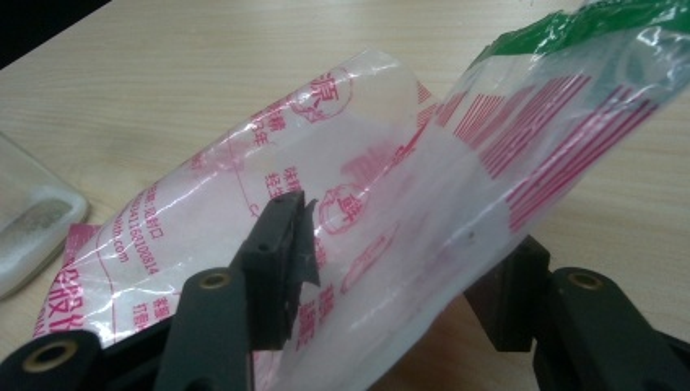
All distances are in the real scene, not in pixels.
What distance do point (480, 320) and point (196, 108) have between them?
0.803ft

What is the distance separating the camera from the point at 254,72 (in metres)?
0.269

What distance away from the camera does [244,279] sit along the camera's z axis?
69 millimetres

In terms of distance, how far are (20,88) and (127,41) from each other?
0.438 feet

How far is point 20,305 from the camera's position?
180mm

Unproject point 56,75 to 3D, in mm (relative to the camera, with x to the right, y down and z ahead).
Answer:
(-325, -134, 396)

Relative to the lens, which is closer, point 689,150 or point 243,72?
point 689,150

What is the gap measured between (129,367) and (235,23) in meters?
0.353

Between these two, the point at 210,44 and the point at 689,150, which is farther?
the point at 210,44

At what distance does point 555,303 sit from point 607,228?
3.30 inches

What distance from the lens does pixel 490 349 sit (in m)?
0.111

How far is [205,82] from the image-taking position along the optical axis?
0.925 ft

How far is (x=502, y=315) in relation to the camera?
0.242 feet

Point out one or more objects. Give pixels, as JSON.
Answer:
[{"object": "bag", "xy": [391, 196]}]

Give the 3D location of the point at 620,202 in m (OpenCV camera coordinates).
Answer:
(0.102, 0.003, 0.129)

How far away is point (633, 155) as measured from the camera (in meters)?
0.140

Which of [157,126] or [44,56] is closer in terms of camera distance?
[157,126]

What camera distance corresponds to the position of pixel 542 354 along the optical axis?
67 mm
